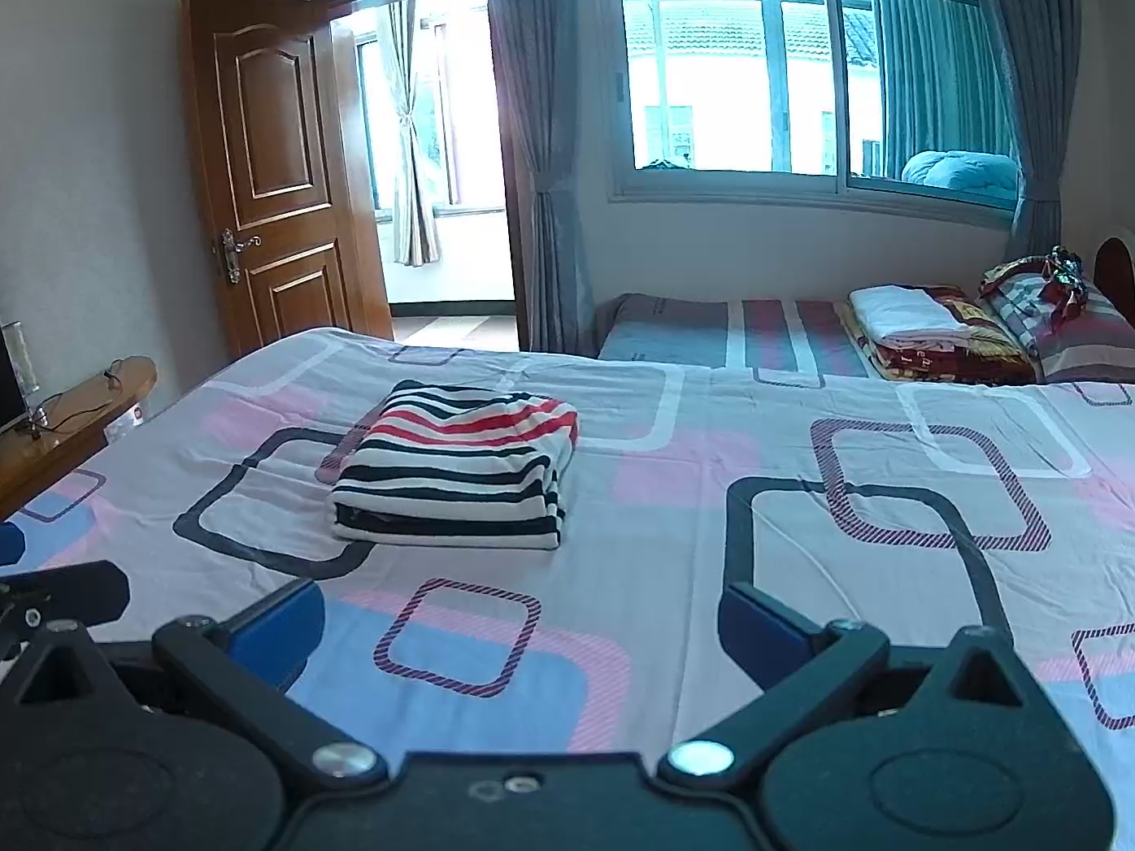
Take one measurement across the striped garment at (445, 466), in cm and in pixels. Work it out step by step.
Actual size ≈ 22.3 cm
Opposite edges: (346, 462), (563, 471)
Size in the image = √((563 - 346)² + (471 - 462)²) = 217 px
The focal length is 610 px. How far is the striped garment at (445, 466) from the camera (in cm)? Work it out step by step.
Depth = focal length · actual size / size in the image = 610 · 22.3 / 217 = 62.7 cm
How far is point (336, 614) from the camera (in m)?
0.488
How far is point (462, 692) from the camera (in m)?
0.419
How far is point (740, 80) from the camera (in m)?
1.938
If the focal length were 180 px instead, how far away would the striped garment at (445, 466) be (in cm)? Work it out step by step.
Depth = focal length · actual size / size in the image = 180 · 22.3 / 217 = 18.5 cm
